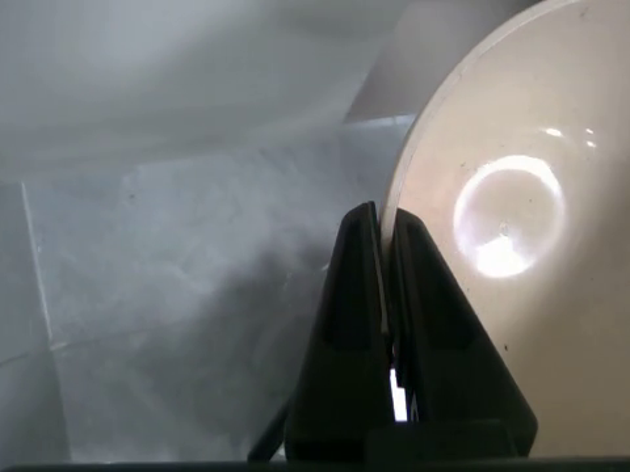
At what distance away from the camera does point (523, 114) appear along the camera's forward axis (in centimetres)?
14.2

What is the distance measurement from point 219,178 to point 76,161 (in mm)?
216

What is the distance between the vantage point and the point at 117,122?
0.363 metres

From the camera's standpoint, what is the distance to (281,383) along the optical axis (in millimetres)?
663

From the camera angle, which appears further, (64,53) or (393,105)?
(393,105)

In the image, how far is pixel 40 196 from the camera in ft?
2.067

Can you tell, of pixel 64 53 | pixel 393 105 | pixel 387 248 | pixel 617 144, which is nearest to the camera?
pixel 387 248

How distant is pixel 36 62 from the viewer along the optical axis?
0.243 meters

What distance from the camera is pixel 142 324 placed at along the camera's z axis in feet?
2.100

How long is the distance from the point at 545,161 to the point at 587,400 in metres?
0.087

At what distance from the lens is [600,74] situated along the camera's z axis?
0.130 m

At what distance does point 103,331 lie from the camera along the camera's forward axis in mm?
634

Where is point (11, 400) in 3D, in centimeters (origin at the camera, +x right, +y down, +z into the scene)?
(-36.5, 19.9, 53.7)

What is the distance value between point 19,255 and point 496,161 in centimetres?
64.3

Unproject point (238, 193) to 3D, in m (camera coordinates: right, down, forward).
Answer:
(-0.114, -0.065, 0.655)

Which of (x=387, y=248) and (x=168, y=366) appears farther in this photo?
(x=168, y=366)

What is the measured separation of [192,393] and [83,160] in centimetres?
37.2
